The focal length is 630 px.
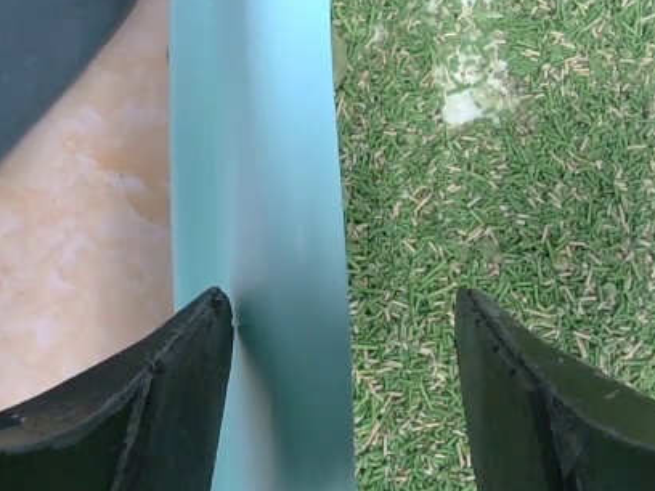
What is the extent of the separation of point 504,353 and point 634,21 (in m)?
0.25

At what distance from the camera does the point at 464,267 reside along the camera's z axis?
27.0 cm

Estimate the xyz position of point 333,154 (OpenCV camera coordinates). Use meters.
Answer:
(0.001, -0.018, 0.121)

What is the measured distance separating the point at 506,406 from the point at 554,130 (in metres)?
0.21

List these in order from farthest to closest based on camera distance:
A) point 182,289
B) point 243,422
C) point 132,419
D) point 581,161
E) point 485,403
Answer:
point 581,161, point 182,289, point 243,422, point 485,403, point 132,419

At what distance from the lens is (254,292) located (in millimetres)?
129

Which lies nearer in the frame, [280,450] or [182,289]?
[280,450]

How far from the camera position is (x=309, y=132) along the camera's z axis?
121 mm

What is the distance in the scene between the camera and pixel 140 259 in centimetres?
27.3

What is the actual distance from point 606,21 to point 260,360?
24.5 cm

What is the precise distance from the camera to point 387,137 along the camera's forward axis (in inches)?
10.93

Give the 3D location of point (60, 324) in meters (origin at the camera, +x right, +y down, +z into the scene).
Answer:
(-0.114, 0.034, 0.269)

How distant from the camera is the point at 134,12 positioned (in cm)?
27.1

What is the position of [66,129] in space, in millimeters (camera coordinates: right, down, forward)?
(-112, -50, 269)

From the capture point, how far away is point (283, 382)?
0.397ft

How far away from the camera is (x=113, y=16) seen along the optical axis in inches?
10.27

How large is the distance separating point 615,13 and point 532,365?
0.25 m

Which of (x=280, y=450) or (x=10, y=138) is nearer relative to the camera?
(x=280, y=450)

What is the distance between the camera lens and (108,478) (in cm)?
7.4

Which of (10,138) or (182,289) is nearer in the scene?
(182,289)

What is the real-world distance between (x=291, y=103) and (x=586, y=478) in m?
0.08

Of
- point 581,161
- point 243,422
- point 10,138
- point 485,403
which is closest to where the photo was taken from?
point 485,403

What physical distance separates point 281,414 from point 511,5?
234mm
